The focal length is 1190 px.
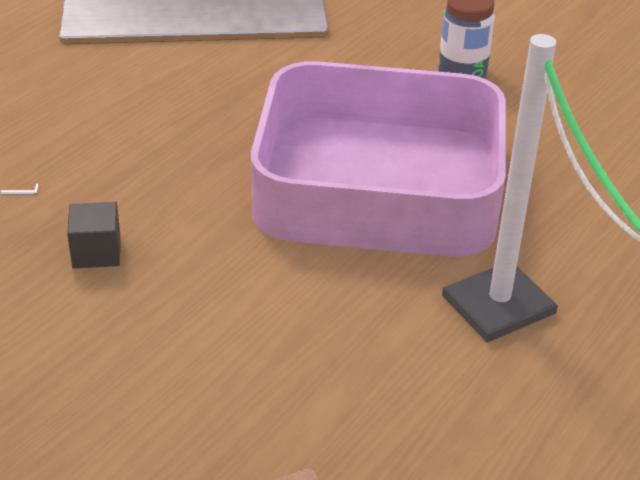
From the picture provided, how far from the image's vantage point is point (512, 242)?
1088mm

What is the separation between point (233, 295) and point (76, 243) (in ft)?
0.531

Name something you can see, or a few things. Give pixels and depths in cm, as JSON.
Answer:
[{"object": "jar", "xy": [467, 37], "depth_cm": 140.5}, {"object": "block", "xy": [94, 235], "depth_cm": 115.4}]

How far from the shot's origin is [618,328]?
1135 millimetres

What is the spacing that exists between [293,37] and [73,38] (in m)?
0.279

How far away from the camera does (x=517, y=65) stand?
1.492 metres

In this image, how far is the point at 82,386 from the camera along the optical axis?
1061mm

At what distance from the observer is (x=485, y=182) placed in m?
1.300

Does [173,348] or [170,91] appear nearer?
[173,348]

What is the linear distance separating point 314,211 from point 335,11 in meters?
0.481

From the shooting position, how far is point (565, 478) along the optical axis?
99.6 cm

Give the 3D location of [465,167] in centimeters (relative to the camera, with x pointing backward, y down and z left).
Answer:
(-132.0, -8.1, -16.2)

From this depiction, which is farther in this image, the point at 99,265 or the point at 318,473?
the point at 99,265

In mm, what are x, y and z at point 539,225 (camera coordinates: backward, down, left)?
(-1251, -15, -232)

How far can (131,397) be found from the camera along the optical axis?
1052 mm

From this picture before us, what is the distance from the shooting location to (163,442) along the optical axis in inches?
39.93

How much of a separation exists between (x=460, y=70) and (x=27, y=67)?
53.1 centimetres

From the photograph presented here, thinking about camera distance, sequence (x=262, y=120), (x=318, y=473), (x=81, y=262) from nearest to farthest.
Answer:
1. (x=318, y=473)
2. (x=81, y=262)
3. (x=262, y=120)
